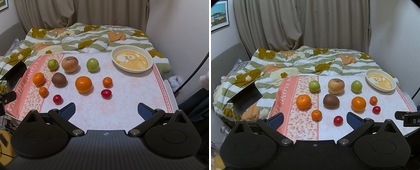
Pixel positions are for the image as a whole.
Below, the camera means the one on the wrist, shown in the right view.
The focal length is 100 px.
quick q: the dark laptop at (x=245, y=99) under 30 centimetres from the cam? (yes/no) -> no
Report the depth value at the mandarin at (x=316, y=114). (in centimetres) -> 32.5
I need to know which of the rumpled striped quilt at (x=302, y=62) and the tomato at (x=338, y=120) is farther from the camera. -> rumpled striped quilt
So how far away from us is the spot at (x=240, y=94) in this picture (centimetres)? -> 64.4
How far is the spot at (x=371, y=136) from me, looking through this camera (centimetres)? -> 6.0
